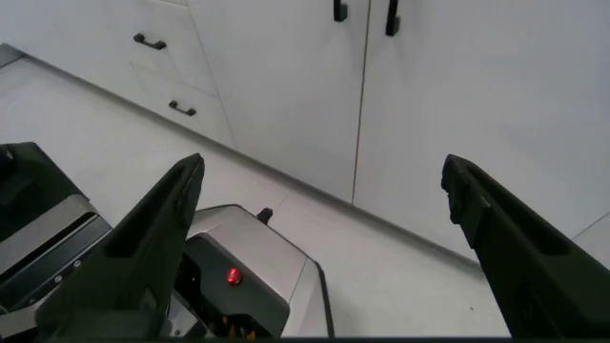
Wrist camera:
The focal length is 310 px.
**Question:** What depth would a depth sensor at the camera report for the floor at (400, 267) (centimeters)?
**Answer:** 76.1 cm.

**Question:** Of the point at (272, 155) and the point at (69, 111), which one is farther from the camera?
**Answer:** The point at (69, 111).

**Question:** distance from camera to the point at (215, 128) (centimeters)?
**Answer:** 98.9 cm.

